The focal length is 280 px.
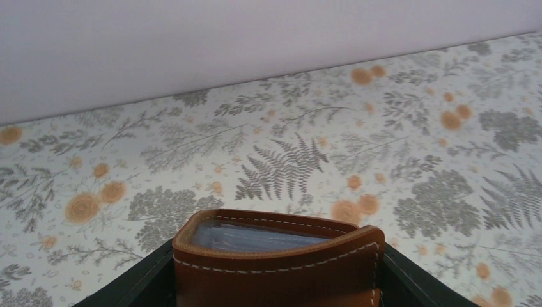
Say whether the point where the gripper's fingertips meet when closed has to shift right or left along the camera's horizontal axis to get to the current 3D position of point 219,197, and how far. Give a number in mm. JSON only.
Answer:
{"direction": "left", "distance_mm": 77}

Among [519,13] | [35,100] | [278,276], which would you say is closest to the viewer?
[278,276]

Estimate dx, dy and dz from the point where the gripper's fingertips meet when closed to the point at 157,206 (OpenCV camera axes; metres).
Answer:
(-0.159, 0.040, 0.283)

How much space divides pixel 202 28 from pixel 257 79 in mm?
151

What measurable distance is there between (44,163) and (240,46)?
12.71 inches

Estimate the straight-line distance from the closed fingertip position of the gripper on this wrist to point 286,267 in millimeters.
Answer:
34

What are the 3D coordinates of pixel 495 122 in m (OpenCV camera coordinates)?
(0.418, -0.057, 0.511)

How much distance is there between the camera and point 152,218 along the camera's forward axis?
1.219 ft

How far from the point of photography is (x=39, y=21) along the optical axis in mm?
286

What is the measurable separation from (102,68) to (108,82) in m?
0.03

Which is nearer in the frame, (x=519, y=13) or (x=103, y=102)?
(x=103, y=102)

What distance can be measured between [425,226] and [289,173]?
0.719 ft

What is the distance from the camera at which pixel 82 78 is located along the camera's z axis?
372 mm

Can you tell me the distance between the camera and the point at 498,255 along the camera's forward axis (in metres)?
0.41

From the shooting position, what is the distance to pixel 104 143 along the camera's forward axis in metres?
0.41

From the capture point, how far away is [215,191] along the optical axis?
397 mm

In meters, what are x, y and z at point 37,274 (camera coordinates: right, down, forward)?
(-0.283, 0.147, 0.330)

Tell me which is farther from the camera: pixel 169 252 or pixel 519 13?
pixel 519 13

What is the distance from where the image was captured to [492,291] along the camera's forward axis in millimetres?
387

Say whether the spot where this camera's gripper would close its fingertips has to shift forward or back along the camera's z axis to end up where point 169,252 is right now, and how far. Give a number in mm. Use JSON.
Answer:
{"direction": "back", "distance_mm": 17}

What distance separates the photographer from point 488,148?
486mm

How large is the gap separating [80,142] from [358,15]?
45.8 cm

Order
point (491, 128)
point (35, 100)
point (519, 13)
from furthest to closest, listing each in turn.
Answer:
point (519, 13), point (491, 128), point (35, 100)

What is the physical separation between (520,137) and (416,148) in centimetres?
21.8

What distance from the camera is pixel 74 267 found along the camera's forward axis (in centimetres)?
33.7

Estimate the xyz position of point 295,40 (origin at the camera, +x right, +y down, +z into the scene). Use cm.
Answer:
(3.7, -17.5, 43.2)
